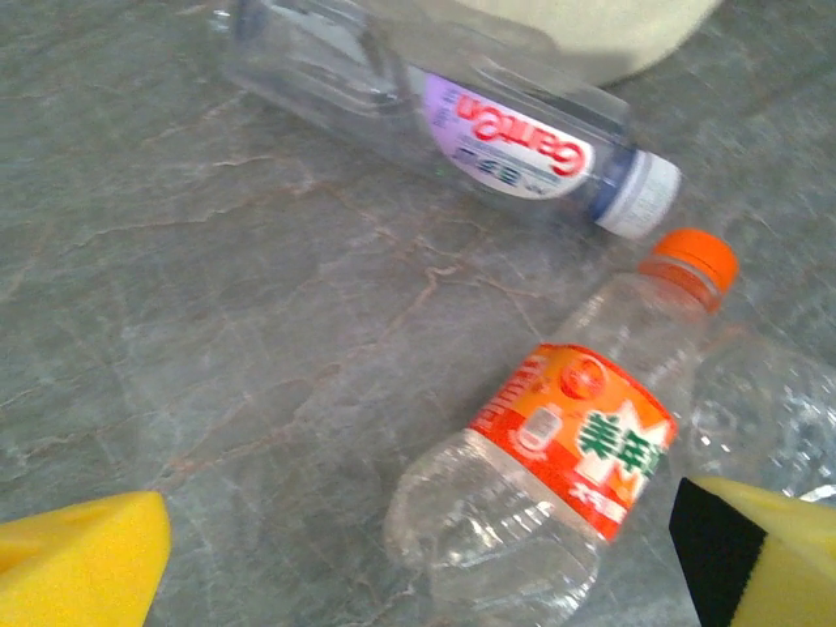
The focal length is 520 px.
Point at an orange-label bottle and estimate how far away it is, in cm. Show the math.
Position in the image: (570, 414)
Edges: (515, 373), (646, 480)
Size in the image = √((646 - 515)² + (480 - 373)²) = 169 px
Physical size ≈ 5.0 cm
Distance = focal length × physical size / size in the image = 520 × 5.0 / 169 = 15.4 cm
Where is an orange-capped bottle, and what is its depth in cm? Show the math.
Position in the image: (510, 512)
Edges: (522, 363), (642, 490)
Size in the image = √((642 - 522)² + (490 - 363)²) = 175 px
Physical size ≈ 5.3 cm
Distance = focal length × physical size / size in the image = 520 × 5.3 / 175 = 15.7 cm
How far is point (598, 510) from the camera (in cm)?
14.8
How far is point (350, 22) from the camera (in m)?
0.18
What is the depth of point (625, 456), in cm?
15.0
